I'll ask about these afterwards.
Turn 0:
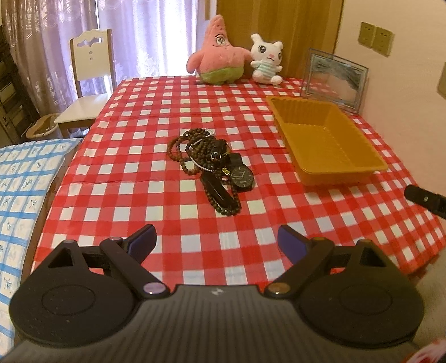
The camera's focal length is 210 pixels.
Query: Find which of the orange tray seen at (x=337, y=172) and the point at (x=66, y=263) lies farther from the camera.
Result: The orange tray seen at (x=337, y=172)
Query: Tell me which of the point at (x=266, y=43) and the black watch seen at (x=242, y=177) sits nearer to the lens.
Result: The black watch seen at (x=242, y=177)
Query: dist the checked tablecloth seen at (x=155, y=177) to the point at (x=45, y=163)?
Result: 77.0 cm
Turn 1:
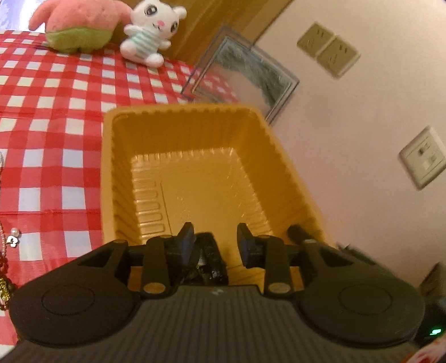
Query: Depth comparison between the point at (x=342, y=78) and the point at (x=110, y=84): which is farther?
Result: The point at (x=342, y=78)
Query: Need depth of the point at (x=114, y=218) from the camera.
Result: 15.5 cm
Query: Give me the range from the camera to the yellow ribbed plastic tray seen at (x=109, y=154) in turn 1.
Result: 18.2 cm
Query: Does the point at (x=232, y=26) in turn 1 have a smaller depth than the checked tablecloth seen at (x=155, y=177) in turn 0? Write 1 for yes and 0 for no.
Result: 0
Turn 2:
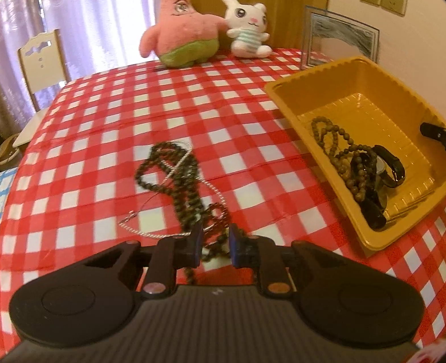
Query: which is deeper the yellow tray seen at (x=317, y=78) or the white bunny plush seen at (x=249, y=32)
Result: The white bunny plush
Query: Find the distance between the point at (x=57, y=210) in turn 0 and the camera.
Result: 28.3 cm
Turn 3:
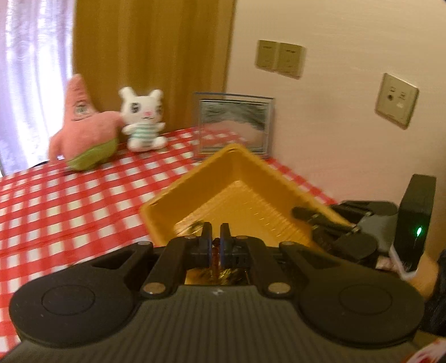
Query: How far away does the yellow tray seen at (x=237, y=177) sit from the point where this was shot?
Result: 40.6 cm
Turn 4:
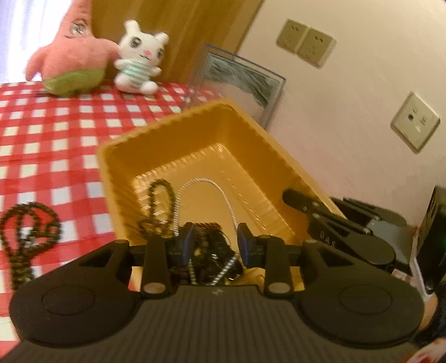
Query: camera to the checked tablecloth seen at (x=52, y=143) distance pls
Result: 25.6 cm
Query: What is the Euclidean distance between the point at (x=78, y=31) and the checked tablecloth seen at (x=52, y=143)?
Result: 25.2 cm
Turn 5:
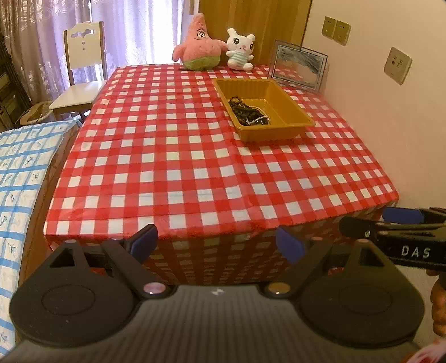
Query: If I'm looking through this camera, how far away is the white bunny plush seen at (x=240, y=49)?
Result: 72.5 cm
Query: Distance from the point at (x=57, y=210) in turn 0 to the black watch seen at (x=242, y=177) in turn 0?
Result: 33.0 cm
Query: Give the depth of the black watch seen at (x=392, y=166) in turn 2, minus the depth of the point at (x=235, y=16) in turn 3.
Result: -36.5 cm
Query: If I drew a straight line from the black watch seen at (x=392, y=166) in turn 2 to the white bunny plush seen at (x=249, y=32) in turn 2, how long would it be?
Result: 44.1 cm
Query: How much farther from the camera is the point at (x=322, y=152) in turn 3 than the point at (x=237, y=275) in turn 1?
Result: 25.6 cm
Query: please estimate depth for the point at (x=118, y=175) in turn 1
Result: 19.5 cm
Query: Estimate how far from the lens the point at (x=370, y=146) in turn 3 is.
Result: 36.6 cm
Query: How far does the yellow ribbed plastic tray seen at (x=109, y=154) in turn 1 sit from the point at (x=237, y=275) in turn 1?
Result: 18.5 cm
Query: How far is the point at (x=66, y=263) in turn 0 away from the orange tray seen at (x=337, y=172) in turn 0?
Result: 34.8 cm
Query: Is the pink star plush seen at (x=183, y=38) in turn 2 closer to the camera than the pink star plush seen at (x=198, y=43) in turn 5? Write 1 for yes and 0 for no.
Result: 1
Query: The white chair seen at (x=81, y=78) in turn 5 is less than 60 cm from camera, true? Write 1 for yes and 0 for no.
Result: 0
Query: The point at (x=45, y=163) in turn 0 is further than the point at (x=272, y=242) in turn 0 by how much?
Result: 42.1 cm
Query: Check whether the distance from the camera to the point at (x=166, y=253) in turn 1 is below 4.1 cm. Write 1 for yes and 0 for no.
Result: 0
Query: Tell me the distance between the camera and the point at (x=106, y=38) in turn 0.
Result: 105.7 cm
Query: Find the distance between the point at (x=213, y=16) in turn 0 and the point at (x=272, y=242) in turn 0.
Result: 74.2 cm
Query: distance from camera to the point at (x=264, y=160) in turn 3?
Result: 58.9 cm
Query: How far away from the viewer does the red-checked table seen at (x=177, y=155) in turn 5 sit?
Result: 44.3 cm
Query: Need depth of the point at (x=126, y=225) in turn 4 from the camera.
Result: 18.9 cm
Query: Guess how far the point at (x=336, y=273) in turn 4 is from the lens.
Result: 6.4 cm
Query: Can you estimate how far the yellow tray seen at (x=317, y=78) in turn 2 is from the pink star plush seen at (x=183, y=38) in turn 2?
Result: 28.9 cm
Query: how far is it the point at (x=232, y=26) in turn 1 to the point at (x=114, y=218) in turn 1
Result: 57.6 cm
